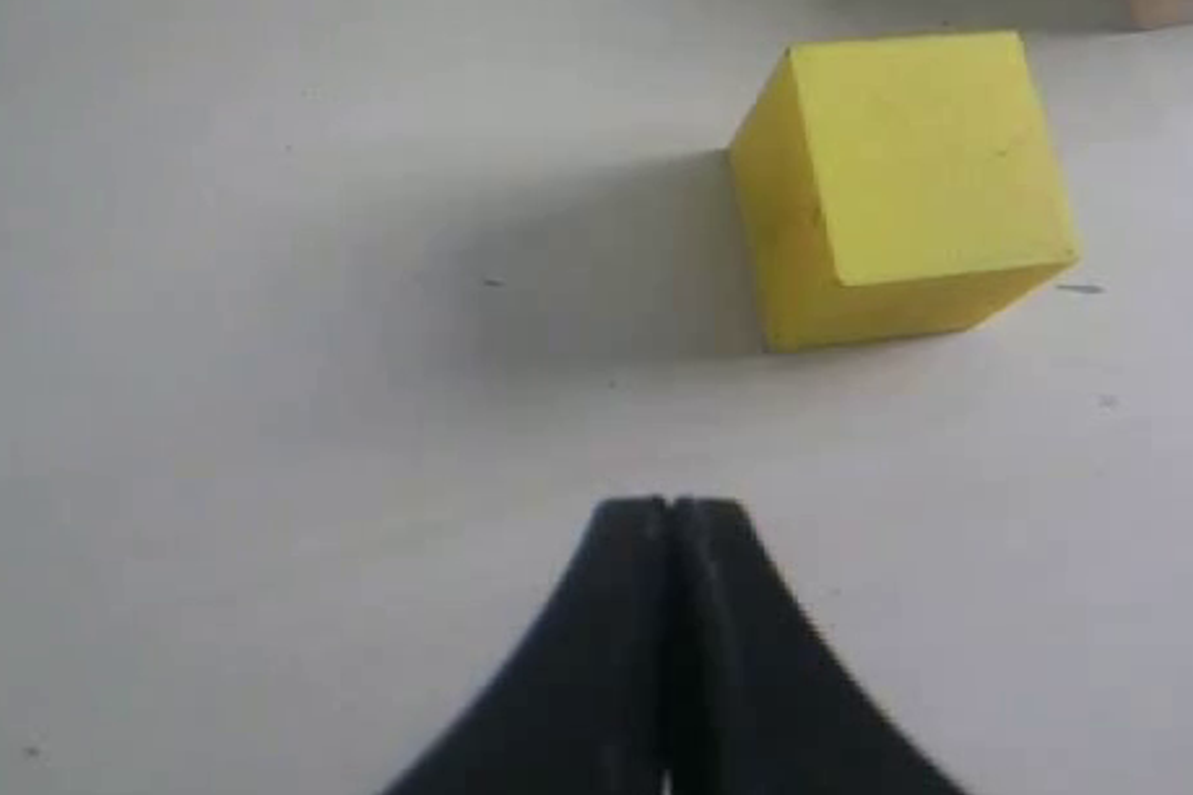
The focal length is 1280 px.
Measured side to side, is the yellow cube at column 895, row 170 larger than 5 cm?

yes

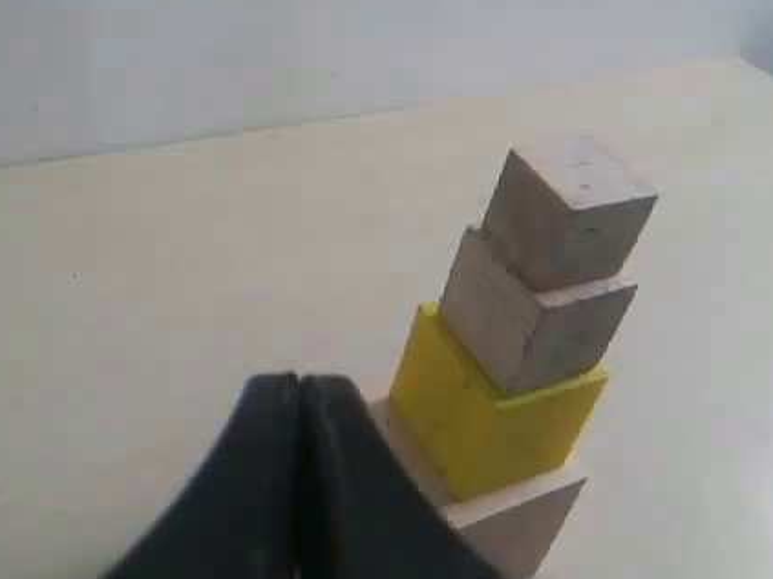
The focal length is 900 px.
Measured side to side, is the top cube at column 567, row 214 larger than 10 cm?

no

